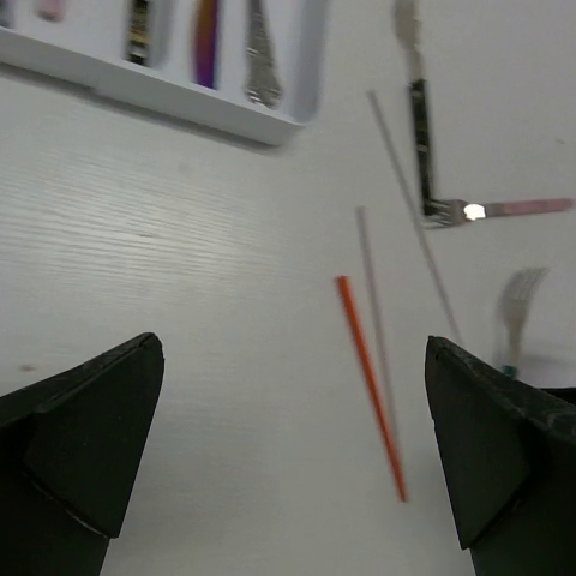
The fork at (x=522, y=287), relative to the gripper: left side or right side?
Right.
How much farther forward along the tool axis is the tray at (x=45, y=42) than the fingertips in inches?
7 inches.
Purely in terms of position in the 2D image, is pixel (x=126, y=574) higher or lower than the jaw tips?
Lower.
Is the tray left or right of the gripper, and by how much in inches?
Left by 5 inches.
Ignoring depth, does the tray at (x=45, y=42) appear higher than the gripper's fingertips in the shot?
Yes.
